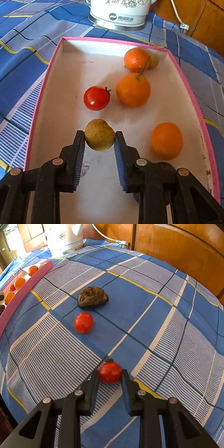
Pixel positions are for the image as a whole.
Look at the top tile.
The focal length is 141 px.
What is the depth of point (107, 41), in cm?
21.0
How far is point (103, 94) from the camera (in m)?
0.151
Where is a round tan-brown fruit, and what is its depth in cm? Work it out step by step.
Position in the image: (99, 138)
Endpoints: (87, 123), (110, 147)
Size in pixels = sqrt((110 - 87)^2 + (147 - 123)^2) = 33 px
True size ≈ 2.7 cm
Depth = focal length * true size / size in pixels = 141 * 2.7 / 33 = 11.5 cm
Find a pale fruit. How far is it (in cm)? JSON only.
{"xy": [154, 62], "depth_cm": 21.0}
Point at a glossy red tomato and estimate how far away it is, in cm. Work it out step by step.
Position in the image: (97, 98)
Endpoints: (83, 97), (109, 99)
Size in pixels = sqrt((109 - 83)^2 + (99 - 97)^2) = 26 px
True size ≈ 2.8 cm
Depth = focal length * true size / size in pixels = 141 * 2.8 / 26 = 15.2 cm
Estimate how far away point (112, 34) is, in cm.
28.0
